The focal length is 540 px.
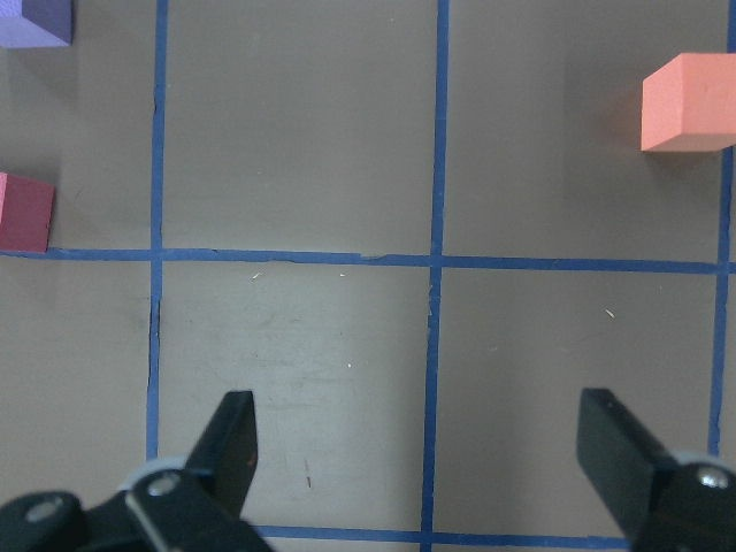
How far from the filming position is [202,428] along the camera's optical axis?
46.5cm

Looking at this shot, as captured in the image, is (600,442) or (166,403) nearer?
(600,442)

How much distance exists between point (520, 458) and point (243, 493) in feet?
1.232

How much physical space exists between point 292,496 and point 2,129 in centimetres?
40.4

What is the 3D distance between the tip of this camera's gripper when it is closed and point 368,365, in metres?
0.303

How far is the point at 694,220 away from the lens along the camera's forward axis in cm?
44.7

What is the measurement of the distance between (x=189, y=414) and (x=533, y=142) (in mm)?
374

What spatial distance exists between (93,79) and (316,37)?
19.5cm

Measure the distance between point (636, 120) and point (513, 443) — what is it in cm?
29.0

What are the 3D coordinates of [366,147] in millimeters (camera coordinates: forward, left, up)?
(453, 9, 107)

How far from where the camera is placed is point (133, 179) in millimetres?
460

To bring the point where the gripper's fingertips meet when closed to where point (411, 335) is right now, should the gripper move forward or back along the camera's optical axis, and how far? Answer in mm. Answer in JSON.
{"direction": "forward", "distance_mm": 298}

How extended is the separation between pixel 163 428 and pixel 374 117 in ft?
1.058

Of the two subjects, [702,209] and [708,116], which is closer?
[708,116]

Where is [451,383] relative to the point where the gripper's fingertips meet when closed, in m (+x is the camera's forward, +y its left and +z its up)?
(0.298, -0.052, -0.054)

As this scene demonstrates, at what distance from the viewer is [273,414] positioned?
463 millimetres

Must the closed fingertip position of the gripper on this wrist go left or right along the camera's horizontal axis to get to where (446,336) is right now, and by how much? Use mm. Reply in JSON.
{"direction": "right", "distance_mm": 47}

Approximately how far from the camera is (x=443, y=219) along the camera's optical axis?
45.3 centimetres

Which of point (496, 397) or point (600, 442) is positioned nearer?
point (600, 442)

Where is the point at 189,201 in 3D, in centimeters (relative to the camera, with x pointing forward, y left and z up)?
(45.9, 16.1, 6.2)

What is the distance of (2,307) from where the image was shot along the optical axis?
1.530ft

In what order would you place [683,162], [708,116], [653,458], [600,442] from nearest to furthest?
[653,458] < [600,442] < [708,116] < [683,162]

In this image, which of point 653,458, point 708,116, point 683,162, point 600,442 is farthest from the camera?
point 683,162

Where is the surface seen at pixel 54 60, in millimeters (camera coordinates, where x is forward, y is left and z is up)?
(459, 277, 184)

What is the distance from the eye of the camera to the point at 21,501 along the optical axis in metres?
0.093

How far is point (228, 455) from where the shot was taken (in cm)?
11.8

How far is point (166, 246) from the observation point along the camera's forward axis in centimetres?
46.1
